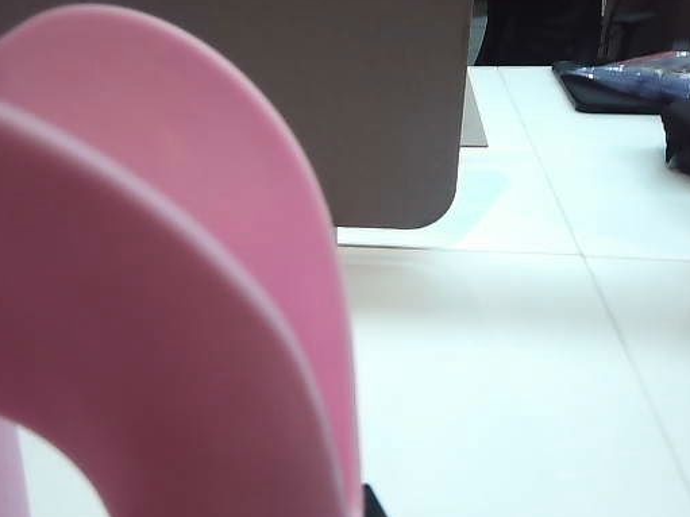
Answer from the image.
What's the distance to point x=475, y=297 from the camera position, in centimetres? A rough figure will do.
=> Approximately 43 cm.
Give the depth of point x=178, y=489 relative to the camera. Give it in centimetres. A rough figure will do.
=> Approximately 7 cm.
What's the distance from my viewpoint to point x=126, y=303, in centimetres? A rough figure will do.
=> Approximately 7 cm.
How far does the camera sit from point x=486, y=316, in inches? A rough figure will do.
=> Approximately 16 in.
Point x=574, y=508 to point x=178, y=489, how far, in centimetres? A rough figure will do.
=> Approximately 25 cm.
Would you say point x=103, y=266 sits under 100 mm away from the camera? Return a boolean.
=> True
